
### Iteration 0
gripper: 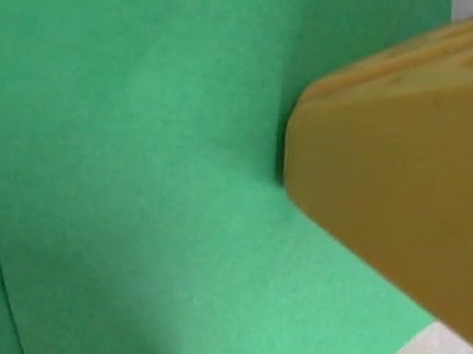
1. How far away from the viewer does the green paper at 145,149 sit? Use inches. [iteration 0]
2.9 in

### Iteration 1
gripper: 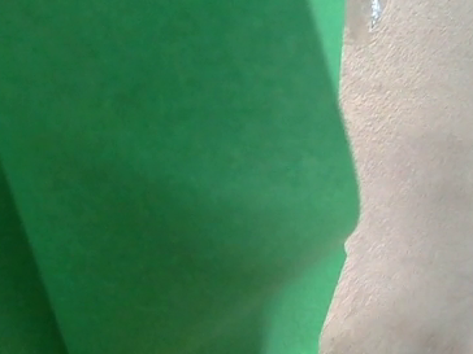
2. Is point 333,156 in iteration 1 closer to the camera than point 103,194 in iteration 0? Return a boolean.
false

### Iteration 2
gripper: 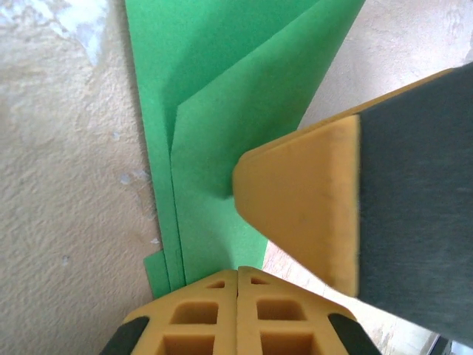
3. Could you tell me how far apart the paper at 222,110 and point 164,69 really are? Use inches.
0.8 in
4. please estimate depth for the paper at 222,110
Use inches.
3.2 in
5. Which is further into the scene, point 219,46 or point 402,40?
point 402,40
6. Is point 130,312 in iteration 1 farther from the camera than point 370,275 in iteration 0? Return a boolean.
false
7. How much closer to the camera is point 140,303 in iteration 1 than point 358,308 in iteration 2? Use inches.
3.9 in
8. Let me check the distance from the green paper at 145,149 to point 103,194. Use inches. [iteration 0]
0.3 in
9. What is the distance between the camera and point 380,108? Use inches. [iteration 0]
3.0 in
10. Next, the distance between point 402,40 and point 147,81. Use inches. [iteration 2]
6.4 in
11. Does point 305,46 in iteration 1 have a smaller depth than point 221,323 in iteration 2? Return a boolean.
false
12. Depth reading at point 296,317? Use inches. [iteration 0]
4.2 in
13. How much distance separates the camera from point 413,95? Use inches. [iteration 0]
2.9 in
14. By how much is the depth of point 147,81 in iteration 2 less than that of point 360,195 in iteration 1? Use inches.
1.8 in
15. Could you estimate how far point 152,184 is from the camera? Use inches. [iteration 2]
2.8 in
